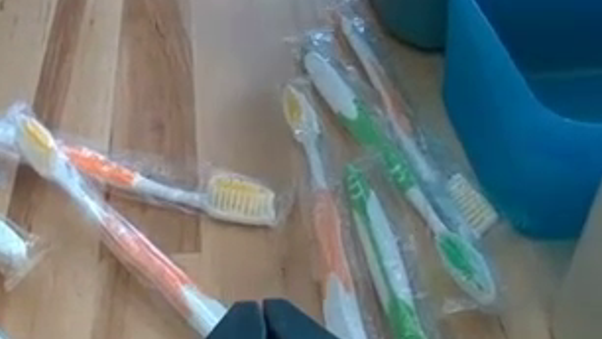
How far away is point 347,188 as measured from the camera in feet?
0.95

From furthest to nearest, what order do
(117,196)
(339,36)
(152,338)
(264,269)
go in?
(339,36), (117,196), (264,269), (152,338)

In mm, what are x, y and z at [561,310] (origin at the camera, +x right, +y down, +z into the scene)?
(92, 51, 239)

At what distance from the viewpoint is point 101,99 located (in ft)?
1.10

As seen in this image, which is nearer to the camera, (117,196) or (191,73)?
(117,196)

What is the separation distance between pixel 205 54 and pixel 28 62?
10.3cm

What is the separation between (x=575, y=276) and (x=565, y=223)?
4.5 centimetres

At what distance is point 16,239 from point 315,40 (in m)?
0.21

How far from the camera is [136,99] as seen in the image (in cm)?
33.6

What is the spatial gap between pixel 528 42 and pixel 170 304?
22.9cm

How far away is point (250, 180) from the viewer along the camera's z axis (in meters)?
0.29

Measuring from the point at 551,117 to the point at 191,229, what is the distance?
0.470ft

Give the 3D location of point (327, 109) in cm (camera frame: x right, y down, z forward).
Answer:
(1.2, -3.0, 33.5)

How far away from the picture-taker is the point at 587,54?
360mm

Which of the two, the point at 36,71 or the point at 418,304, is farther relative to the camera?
the point at 36,71

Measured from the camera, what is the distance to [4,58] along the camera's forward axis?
1.179 feet

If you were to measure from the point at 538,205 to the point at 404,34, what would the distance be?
0.484 feet

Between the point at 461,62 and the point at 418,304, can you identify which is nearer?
the point at 418,304

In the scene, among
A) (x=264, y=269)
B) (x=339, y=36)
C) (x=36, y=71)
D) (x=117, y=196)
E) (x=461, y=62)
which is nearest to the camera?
(x=264, y=269)

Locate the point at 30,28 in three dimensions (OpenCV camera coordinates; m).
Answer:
(-0.168, -0.088, 0.383)

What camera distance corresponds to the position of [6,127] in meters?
0.31

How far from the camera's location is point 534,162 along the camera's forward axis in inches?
9.95

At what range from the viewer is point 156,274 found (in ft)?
0.82
